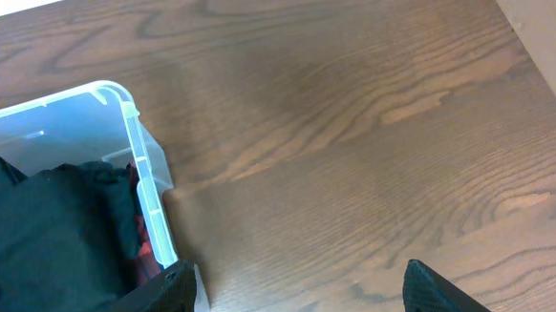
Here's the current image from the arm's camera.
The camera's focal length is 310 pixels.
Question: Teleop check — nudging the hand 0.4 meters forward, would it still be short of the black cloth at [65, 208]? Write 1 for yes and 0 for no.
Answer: 0

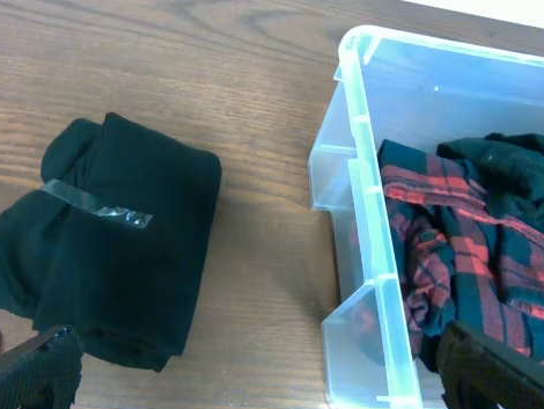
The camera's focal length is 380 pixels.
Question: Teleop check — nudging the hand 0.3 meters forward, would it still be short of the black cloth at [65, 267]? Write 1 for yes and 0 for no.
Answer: 0

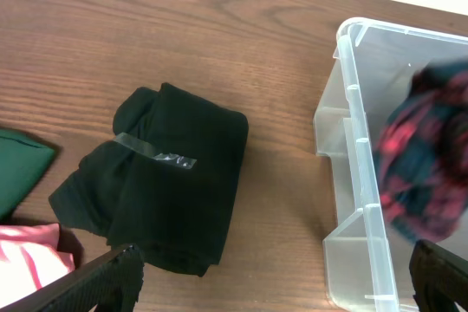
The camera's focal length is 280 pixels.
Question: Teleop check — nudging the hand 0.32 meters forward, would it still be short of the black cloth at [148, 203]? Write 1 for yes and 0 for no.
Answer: 0

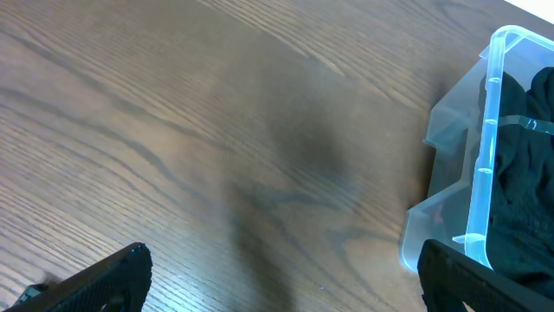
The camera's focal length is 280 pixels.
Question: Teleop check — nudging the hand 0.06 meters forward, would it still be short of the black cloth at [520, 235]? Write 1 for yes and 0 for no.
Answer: 1

